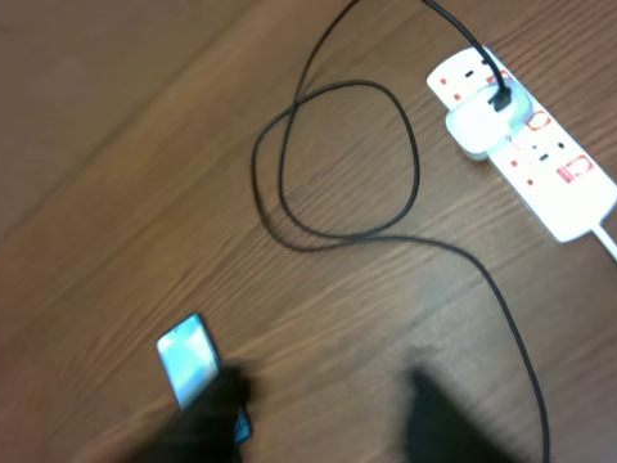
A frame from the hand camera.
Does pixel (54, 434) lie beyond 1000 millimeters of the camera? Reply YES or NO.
NO
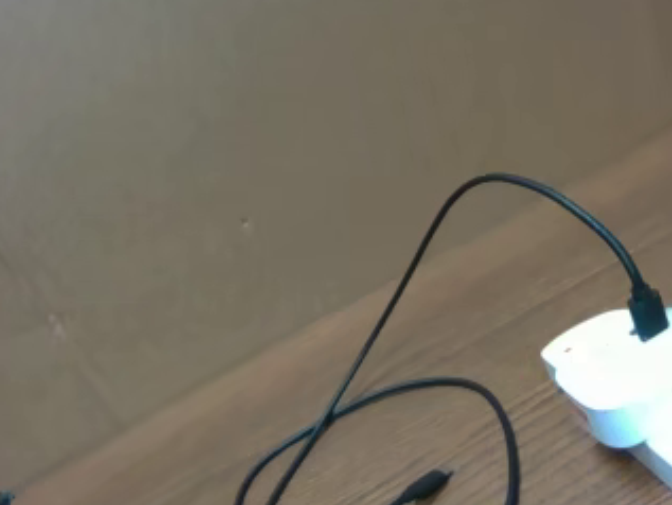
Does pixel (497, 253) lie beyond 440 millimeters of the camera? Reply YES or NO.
YES
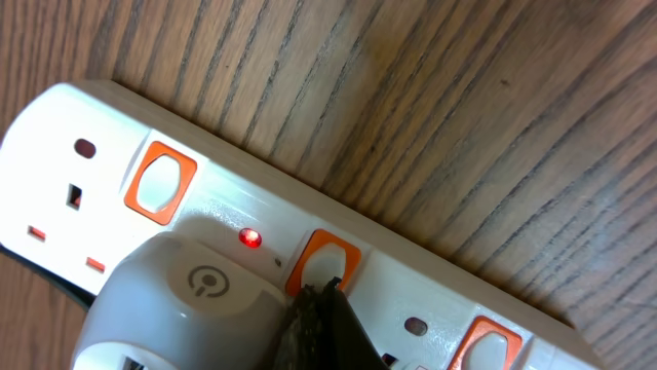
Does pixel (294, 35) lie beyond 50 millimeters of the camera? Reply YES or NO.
YES
